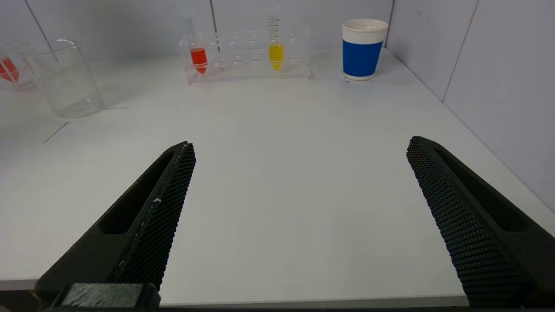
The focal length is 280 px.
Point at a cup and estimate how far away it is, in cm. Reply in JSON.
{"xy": [365, 31], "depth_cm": 45.7}
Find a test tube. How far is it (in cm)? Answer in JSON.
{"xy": [278, 55], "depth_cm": 51.9}
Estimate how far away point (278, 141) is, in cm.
37.6
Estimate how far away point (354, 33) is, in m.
0.465
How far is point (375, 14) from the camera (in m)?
0.631
